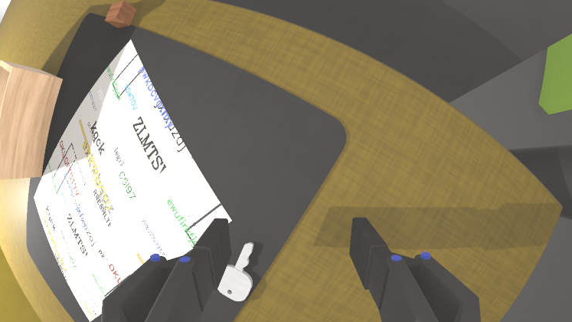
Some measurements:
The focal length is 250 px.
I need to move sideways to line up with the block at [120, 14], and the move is 17 centimetres to the left.
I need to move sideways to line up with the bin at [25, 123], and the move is 34 centimetres to the left.
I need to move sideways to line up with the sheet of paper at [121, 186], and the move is 16 centimetres to the left.
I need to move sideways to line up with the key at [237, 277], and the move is 4 centimetres to the left.
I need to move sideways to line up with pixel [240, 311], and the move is 4 centimetres to the left.
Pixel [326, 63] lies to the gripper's right.
